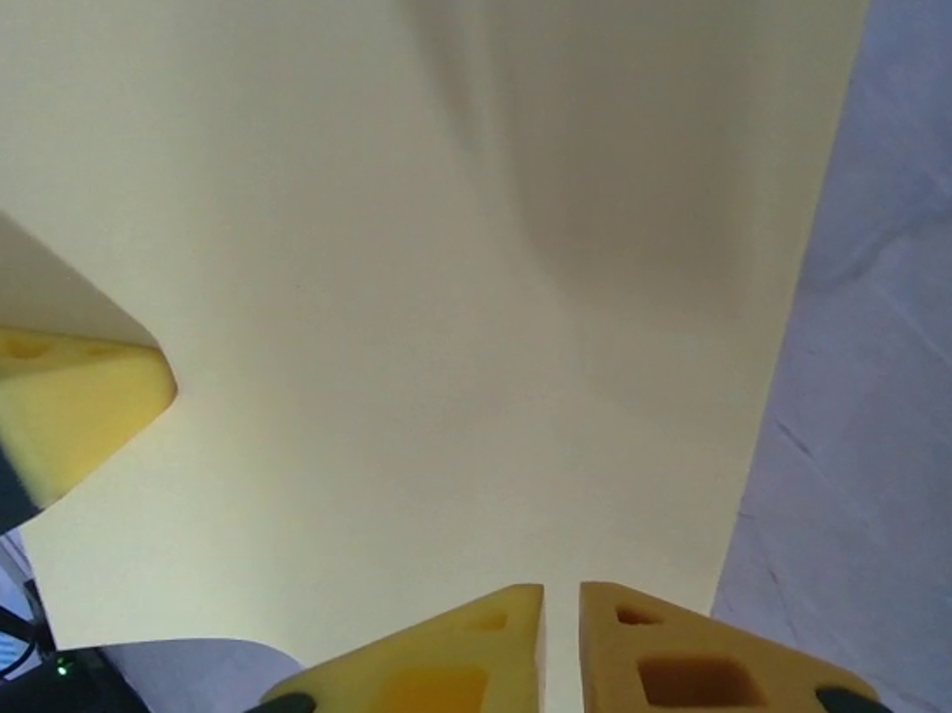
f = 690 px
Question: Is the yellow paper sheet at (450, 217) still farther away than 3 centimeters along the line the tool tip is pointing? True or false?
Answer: True

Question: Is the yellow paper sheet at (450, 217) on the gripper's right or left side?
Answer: left

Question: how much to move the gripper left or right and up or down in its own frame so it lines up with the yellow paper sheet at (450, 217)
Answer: Left 1.8 centimeters, up 4.5 centimeters

